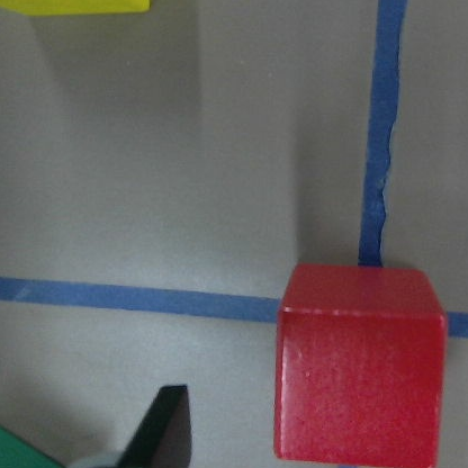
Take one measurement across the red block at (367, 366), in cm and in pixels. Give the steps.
Real size ≈ 4.9 cm
Endpoints: (277, 362), (442, 370)
Size in pixels = √((442 − 277)² + (370 − 362)²) = 165 px
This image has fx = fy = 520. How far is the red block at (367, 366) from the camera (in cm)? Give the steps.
Distance = focal length × real size ÷ size in pixels = 520 × 4.9 ÷ 165 = 15.4 cm
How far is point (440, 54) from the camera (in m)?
0.182
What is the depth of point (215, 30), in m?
0.187
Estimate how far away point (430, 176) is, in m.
0.188
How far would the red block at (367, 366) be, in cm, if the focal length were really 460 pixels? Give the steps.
Distance = focal length × real size ÷ size in pixels = 460 × 4.9 ÷ 165 = 13.7 cm
